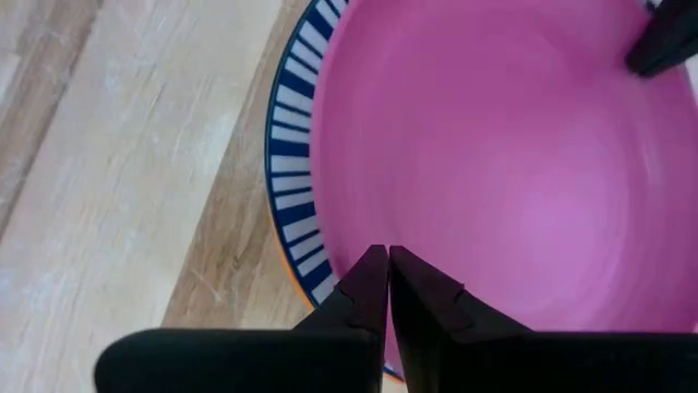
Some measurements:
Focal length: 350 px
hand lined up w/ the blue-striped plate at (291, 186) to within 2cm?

no

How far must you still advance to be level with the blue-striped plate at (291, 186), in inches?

1.2in more.

